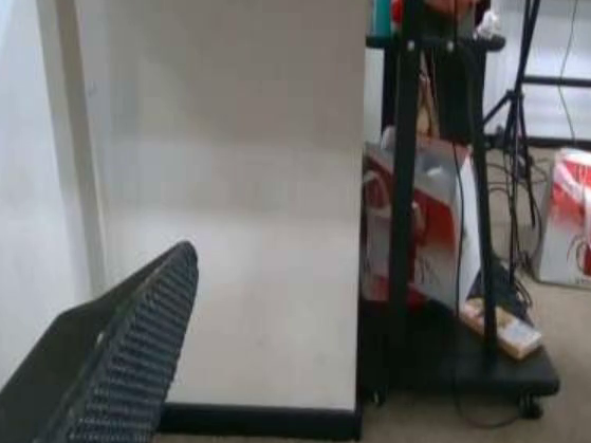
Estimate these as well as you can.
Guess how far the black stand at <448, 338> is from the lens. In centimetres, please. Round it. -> Roughly 110 centimetres.
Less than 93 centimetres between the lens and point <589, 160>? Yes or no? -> no
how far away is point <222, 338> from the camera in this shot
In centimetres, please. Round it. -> Maybe 96 centimetres.
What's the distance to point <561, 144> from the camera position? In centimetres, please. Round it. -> It's roughly 275 centimetres from the lens.
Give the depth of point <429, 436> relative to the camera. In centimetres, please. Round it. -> Around 98 centimetres.
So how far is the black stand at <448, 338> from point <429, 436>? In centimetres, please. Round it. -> Around 18 centimetres, point to point.
